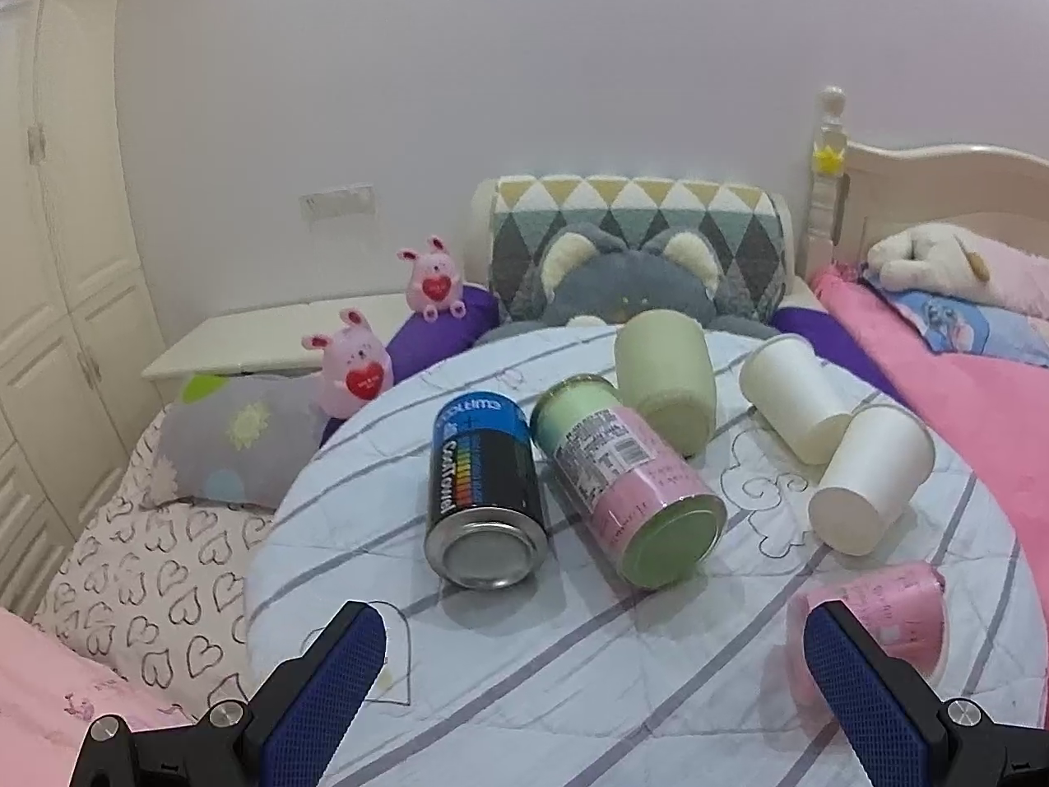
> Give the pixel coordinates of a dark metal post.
Not in the image.
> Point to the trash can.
Not in frame.
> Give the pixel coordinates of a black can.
[484, 510]
